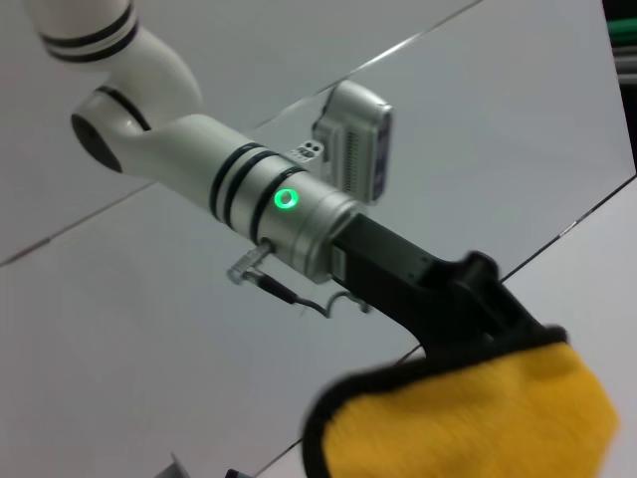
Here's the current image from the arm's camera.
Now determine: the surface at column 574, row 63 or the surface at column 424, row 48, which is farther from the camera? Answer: The surface at column 574, row 63
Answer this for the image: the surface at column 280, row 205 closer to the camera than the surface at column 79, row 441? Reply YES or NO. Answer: YES
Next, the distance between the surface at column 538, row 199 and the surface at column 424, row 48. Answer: ~29.8 centimeters
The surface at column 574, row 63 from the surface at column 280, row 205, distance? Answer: ~74.8 centimeters
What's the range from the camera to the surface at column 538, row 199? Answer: ~88.1 centimeters
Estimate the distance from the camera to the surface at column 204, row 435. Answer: ~71.3 centimeters
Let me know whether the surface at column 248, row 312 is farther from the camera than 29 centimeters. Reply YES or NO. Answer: YES
